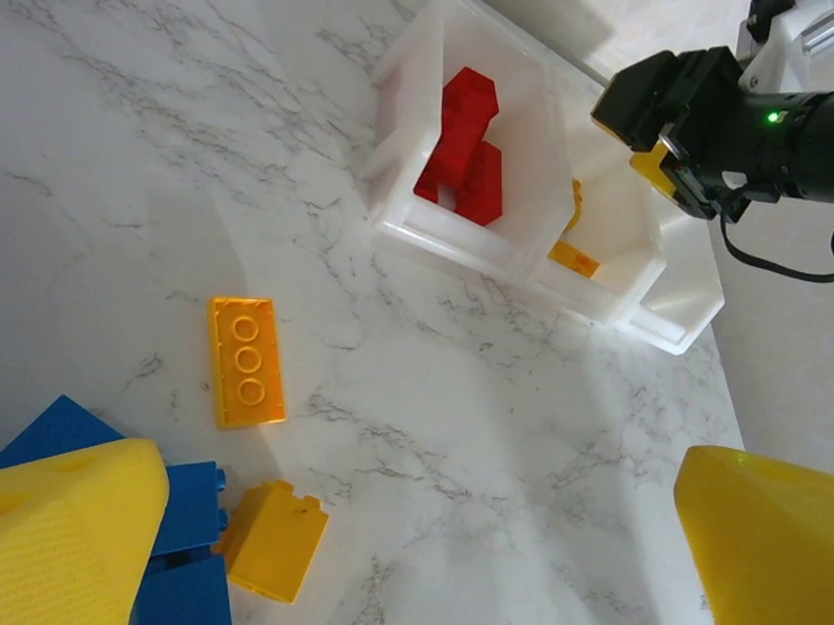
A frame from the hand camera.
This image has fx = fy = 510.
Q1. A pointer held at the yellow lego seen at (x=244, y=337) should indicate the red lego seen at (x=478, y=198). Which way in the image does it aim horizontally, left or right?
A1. right

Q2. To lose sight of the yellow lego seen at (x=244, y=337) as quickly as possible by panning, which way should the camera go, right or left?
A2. right

